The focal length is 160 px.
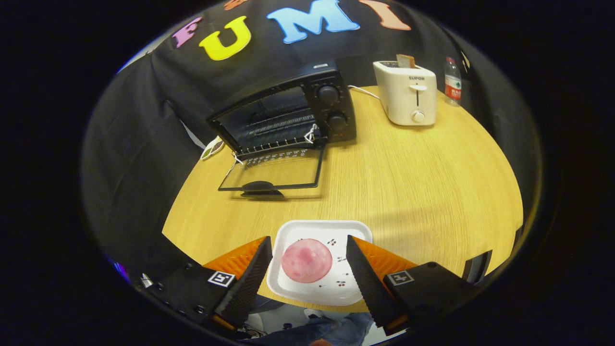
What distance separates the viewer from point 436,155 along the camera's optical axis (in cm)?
23.7

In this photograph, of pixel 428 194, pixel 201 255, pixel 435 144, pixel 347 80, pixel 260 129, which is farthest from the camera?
pixel 347 80

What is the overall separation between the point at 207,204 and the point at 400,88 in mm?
605

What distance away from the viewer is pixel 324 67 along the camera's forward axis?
0.220m

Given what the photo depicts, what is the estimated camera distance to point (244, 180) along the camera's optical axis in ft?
1.286

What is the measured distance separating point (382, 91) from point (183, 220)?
2.572 feet

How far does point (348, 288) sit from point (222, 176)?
1.606ft

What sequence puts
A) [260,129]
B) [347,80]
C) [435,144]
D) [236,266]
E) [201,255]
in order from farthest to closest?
[347,80]
[260,129]
[201,255]
[435,144]
[236,266]

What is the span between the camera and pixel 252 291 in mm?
74

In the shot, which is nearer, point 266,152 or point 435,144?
point 435,144

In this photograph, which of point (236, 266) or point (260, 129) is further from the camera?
point (260, 129)

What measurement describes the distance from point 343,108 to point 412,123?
6.93 inches

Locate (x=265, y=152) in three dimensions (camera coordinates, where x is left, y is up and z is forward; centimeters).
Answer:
(11.6, 7.9, 38.1)

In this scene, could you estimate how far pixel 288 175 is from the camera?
1.128ft

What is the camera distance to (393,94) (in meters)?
0.250

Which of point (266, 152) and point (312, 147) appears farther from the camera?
point (266, 152)

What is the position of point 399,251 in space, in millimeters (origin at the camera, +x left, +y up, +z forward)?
(-130, -121, 182)

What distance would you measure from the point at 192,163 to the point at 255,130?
822 mm

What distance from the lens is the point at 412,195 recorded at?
0.722 feet

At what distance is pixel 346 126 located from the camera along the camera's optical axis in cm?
29.2

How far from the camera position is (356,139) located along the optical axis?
339mm

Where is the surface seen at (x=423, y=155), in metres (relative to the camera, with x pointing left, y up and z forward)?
(-0.219, 0.053, 0.250)

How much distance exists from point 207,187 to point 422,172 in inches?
23.91
